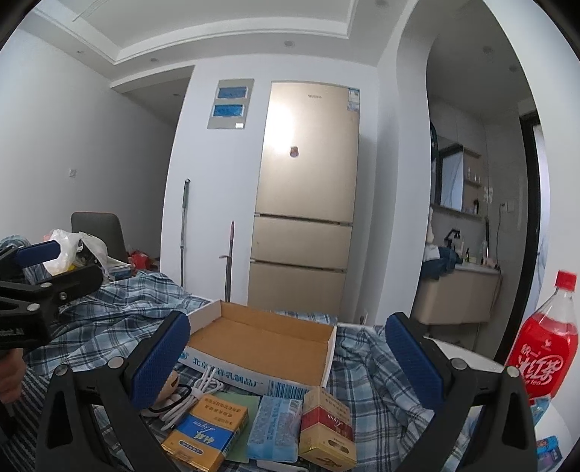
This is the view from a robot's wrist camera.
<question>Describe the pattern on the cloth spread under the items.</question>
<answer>The cloth has a plaid pattern of crossing light and dark lines.</answer>
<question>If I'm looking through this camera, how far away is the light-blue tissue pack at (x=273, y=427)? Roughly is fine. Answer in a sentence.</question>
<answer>That's 145mm.</answer>
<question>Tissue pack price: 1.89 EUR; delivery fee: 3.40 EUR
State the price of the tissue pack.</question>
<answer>The tissue pack costs 1.89 EUR.</answer>
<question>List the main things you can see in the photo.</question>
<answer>Open cardboard box, several packs, white cable, plaid cloth, red bottle, chair, tall door panels, gripper</answer>
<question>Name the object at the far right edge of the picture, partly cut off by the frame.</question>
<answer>It is a red Coca-Cola bottle.</answer>
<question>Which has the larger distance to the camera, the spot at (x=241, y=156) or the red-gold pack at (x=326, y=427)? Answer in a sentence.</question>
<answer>The spot at (x=241, y=156) is further.</answer>
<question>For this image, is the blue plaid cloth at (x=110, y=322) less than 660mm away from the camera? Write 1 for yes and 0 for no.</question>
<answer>1</answer>
